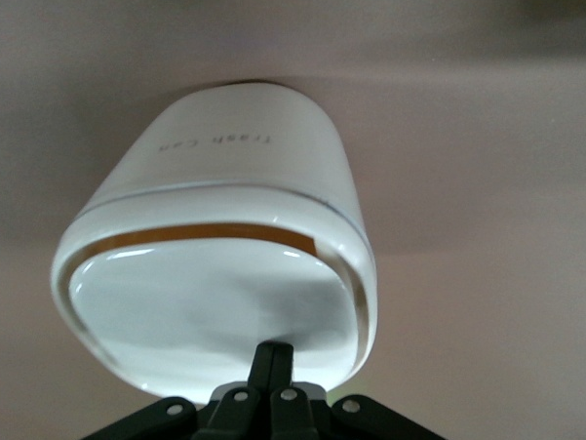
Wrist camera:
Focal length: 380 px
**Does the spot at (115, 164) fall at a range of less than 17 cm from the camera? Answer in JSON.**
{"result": false}

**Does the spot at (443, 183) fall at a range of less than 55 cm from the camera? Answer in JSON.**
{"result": true}

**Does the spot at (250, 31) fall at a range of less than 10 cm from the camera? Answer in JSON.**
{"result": false}

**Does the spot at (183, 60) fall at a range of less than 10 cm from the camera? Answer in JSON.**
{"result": false}

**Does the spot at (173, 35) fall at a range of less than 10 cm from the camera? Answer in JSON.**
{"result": false}

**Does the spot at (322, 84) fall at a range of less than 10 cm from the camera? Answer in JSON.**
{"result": false}

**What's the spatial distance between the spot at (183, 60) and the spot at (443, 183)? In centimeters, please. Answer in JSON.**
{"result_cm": 19.7}

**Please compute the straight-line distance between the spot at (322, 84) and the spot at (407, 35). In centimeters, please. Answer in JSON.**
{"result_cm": 5.6}

